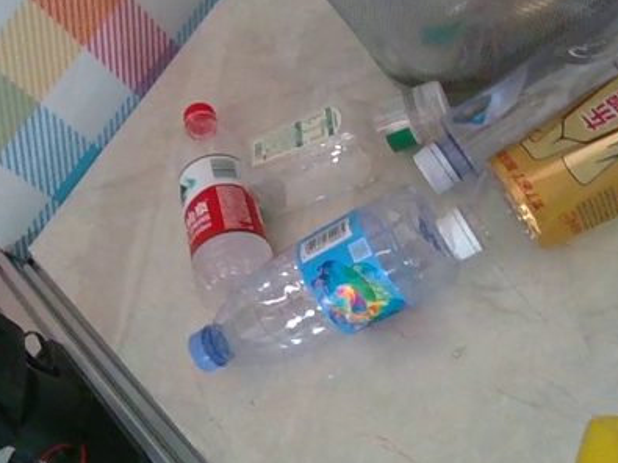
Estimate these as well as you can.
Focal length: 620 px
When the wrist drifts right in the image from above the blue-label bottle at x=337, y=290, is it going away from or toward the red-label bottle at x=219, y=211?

away from

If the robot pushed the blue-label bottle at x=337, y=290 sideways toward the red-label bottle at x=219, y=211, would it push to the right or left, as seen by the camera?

left

